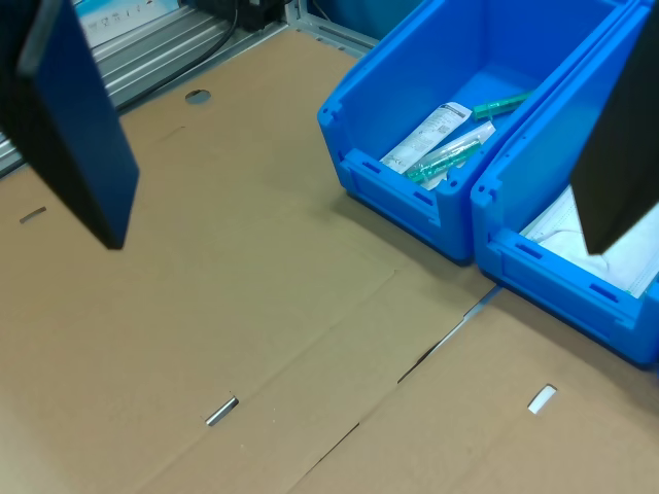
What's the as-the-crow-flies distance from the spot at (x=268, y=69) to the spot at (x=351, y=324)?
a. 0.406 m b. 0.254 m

a

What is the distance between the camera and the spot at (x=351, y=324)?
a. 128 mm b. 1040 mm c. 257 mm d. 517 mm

d

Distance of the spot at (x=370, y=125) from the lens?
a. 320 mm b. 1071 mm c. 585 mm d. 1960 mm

c

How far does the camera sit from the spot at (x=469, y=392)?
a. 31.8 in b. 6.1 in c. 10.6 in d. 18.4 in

d

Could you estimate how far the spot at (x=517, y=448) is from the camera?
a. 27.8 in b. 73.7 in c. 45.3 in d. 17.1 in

d

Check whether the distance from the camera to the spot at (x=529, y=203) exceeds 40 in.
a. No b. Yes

a

